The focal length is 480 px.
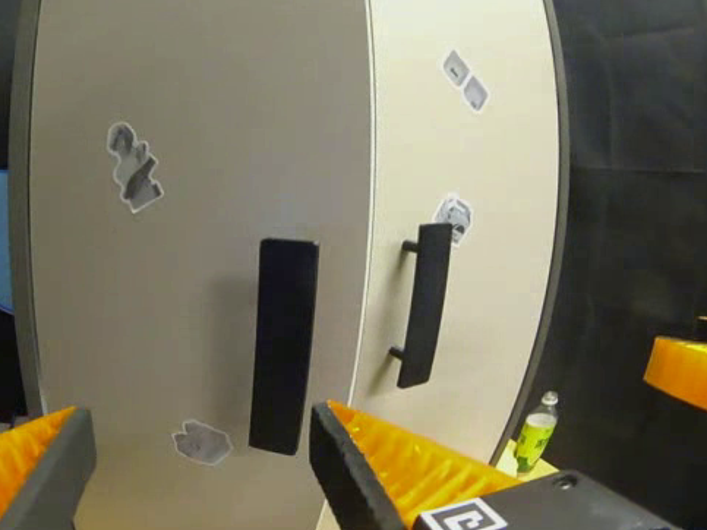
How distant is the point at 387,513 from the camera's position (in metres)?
0.092

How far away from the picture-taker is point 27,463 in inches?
3.61

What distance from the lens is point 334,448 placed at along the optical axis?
0.128 metres

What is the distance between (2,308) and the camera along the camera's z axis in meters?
0.675

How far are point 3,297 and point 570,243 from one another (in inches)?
41.91

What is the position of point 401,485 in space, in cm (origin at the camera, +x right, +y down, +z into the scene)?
(1.6, 6.2, 10.5)

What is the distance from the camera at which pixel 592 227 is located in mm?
819

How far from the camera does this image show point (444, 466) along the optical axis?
0.371 feet

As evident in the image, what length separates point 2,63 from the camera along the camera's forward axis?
1.917ft

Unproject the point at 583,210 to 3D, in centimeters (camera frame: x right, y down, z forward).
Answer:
(45.0, -9.4, 81.9)

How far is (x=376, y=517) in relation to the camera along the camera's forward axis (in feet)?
0.299

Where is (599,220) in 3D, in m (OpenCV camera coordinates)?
(0.482, -0.070, 0.810)

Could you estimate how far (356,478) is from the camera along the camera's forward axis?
10.9 cm
